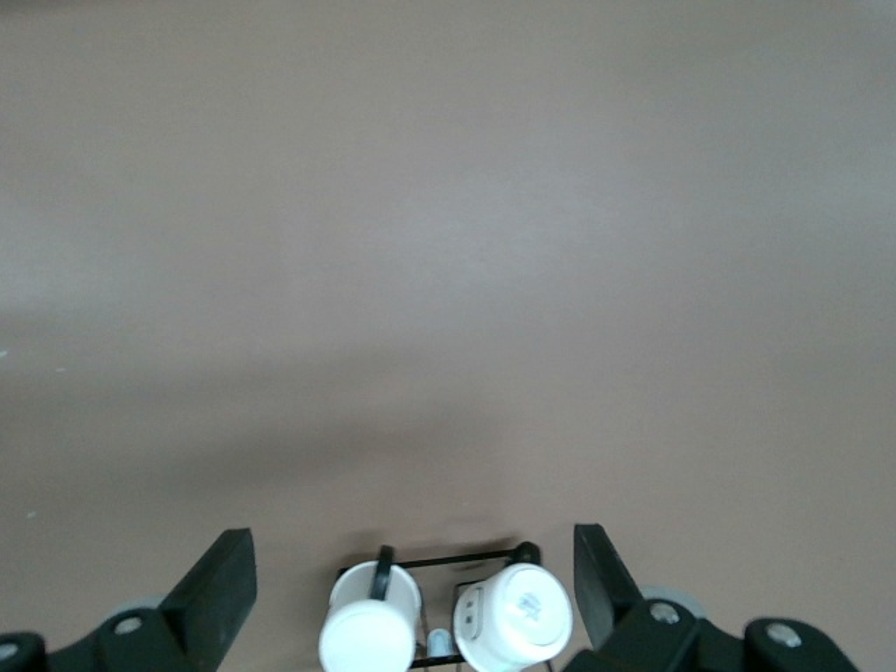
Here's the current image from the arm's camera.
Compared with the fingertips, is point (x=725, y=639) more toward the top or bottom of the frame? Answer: Point (x=725, y=639) is nearer the bottom of the frame than the fingertips.
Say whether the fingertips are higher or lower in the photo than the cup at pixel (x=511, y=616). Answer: The fingertips are higher in the photo.
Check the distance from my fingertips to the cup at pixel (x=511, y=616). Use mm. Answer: The separation between the fingertips and the cup at pixel (x=511, y=616) measures 383 mm.
